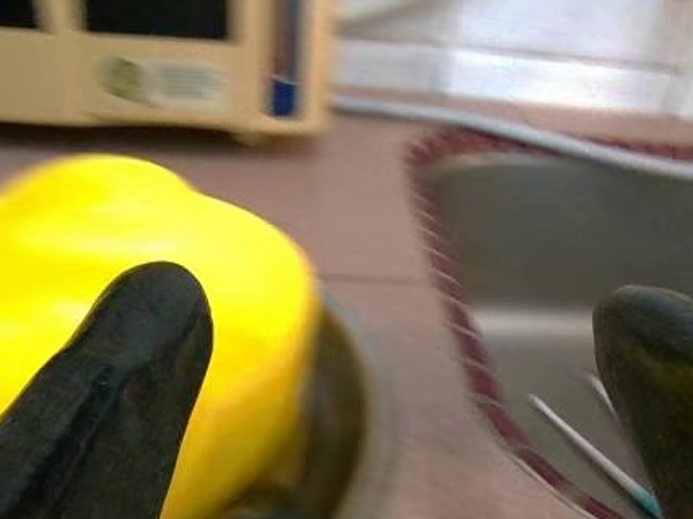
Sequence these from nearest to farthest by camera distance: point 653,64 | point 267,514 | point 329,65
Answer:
point 267,514
point 329,65
point 653,64

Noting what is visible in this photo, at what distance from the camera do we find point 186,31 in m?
0.309

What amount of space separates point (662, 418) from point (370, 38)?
43.8cm

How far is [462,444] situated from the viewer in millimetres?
199

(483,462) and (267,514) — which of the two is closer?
(267,514)

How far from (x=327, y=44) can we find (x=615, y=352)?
271 mm

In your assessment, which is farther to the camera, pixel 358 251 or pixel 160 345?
pixel 358 251

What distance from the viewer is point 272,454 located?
0.152 m

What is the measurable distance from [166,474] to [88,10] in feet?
0.891

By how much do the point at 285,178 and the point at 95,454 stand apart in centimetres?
29.3

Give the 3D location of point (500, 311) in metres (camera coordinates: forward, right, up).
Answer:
(0.485, 0.115, -0.039)

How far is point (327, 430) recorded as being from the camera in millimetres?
175

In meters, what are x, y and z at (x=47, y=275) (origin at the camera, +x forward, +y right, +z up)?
(0.171, -0.078, -0.004)

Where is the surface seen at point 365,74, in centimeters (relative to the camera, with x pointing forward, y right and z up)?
(49.2, 1.4, 13.7)

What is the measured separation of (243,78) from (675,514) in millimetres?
288

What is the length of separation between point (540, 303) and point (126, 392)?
0.456 m

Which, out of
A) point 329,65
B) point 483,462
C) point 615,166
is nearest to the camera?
point 483,462

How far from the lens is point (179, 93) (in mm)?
323

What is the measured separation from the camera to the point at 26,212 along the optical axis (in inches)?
7.30

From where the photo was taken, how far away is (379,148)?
1.317 ft

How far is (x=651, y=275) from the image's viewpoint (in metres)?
0.491

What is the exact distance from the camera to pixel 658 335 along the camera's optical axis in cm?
8.4

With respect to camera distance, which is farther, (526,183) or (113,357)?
(526,183)
